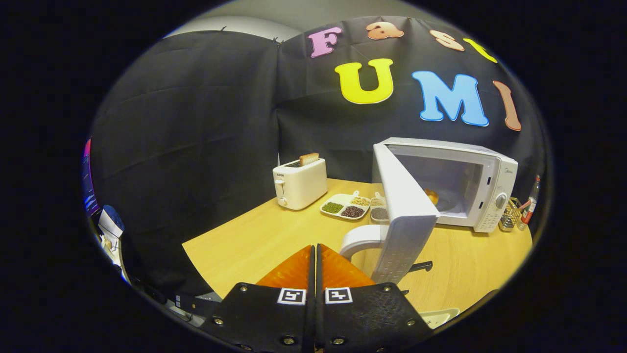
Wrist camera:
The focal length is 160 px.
What's the distance to the white toaster located at (300, 184) from the camera position?
A. 0.509 meters B. 2.211 meters C. 4.610 meters D. 1.061 meters
A
Could you estimate how far pixel (436, 97) is from the camera?
A. 1.413 meters B. 0.816 meters C. 2.447 meters D. 0.471 meters
D
I need to know: is pixel (222, 214) nearer the camera than pixel (294, 296) is?
A. Yes B. No
B
I wonder if pixel (329, 227) is further away from the camera than pixel (355, 98).
A. Yes B. No
B
Give the 3D distance separating pixel (436, 97) and pixel (294, 296).
A. 1.794 meters B. 0.854 meters C. 3.767 meters D. 0.407 meters
B
Checking: how far is pixel (256, 192) from my camera right now?
A. 0.635 meters B. 0.923 meters
B
